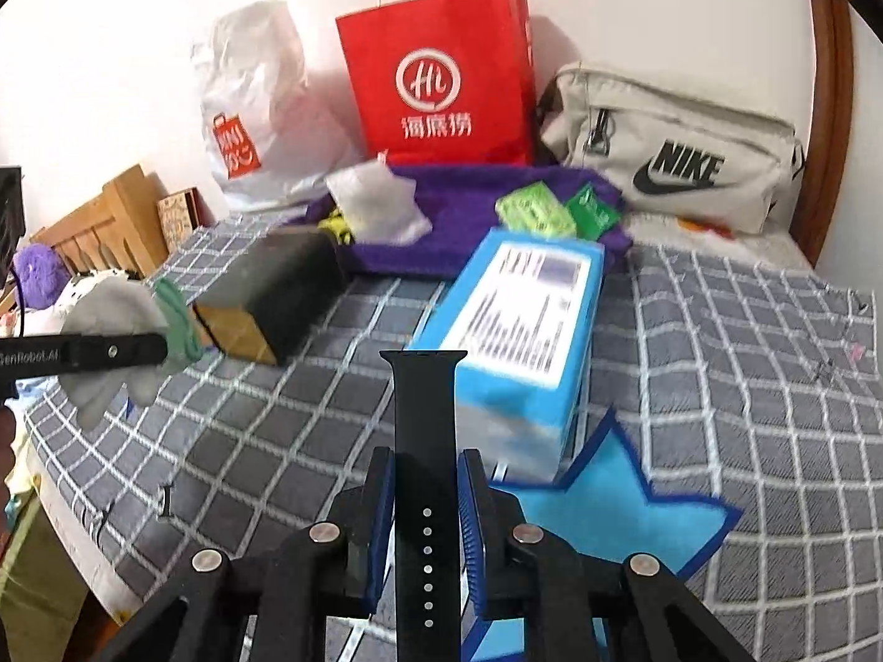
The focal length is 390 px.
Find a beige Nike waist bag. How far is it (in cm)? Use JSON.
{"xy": [687, 155], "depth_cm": 32.0}
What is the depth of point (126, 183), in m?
0.681
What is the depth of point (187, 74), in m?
0.526
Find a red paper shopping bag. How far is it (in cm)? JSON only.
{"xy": [441, 70], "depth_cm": 37.1}
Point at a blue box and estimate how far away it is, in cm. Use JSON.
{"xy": [520, 305], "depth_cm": 21.3}
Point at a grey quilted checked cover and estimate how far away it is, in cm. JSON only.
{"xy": [739, 378], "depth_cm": 20.9}
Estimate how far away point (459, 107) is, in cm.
40.1
